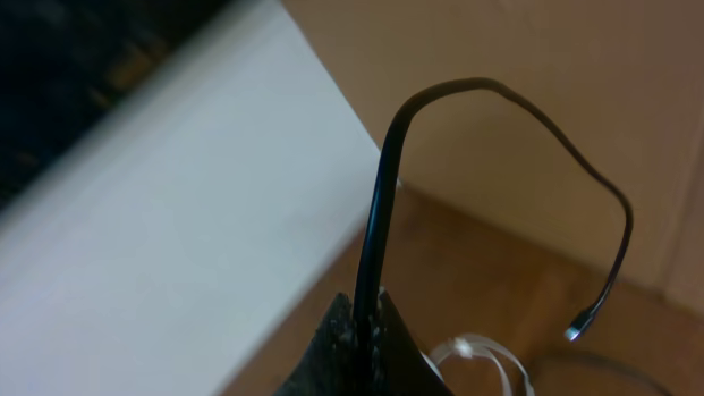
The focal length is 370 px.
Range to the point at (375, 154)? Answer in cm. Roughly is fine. About 65 cm.
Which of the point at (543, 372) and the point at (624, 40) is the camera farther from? The point at (543, 372), by depth.
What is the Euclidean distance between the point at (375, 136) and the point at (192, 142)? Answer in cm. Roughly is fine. That's roughly 29 cm.
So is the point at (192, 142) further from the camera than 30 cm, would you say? Yes
